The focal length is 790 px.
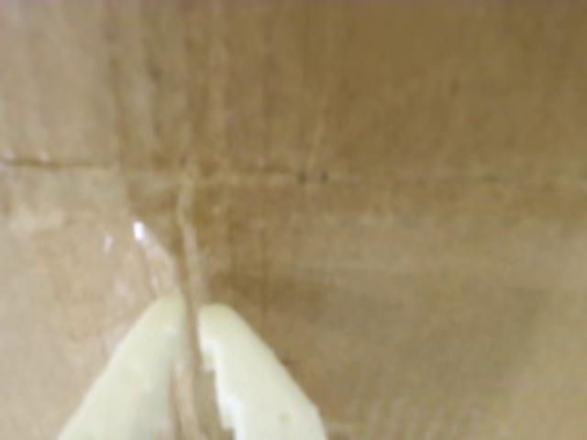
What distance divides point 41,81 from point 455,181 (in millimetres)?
52

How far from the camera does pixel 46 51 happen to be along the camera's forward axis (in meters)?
0.09

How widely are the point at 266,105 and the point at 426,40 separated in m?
0.02

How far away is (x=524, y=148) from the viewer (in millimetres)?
97

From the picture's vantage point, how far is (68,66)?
0.302ft

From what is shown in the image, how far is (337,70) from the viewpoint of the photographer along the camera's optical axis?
9.0 cm

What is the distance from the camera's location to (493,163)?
9.8 centimetres

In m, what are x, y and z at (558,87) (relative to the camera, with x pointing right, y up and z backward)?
(0.030, 0.014, -0.091)

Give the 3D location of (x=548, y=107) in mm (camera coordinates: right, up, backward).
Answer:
(30, 12, -92)

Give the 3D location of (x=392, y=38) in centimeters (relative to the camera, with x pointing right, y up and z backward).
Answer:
(1.1, 1.9, -8.8)

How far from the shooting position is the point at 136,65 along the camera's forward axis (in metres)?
0.09

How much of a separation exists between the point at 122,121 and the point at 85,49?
1.0 centimetres

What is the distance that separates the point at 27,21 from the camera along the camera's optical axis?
0.09 meters

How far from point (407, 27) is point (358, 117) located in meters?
0.01

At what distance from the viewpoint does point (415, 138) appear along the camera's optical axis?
0.10 m

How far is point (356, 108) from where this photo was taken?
0.307 feet

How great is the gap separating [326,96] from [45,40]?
33mm
